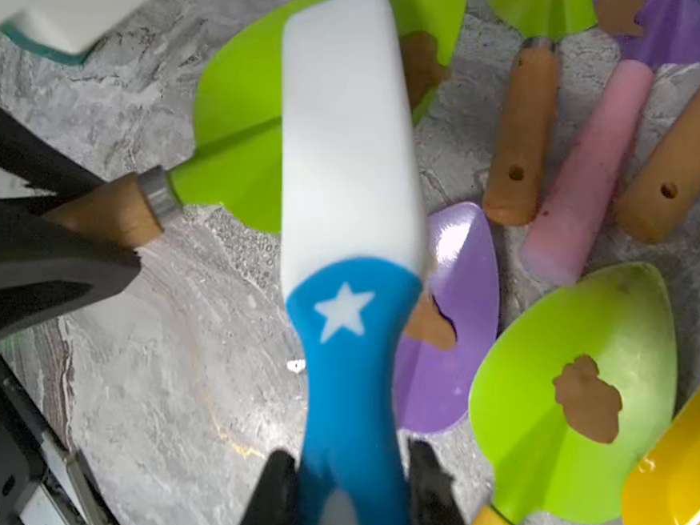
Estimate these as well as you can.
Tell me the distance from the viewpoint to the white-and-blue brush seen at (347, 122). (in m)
The camera is 0.133 m from the white-and-blue brush seen at (347, 122).
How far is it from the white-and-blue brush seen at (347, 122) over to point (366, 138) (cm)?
Straight line: 0.8 cm.
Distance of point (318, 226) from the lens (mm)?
About 123 mm.
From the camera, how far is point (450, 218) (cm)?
Around 25.3 cm.
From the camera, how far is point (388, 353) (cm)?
The camera is 10.4 cm from point (388, 353).
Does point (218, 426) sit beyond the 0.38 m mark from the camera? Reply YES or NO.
NO
